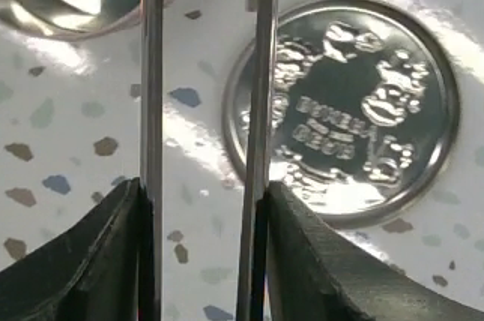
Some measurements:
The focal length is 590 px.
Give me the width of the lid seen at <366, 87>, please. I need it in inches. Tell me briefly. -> Just about 4.2 inches.
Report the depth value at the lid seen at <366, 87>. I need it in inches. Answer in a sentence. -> The depth is 13.6 inches.
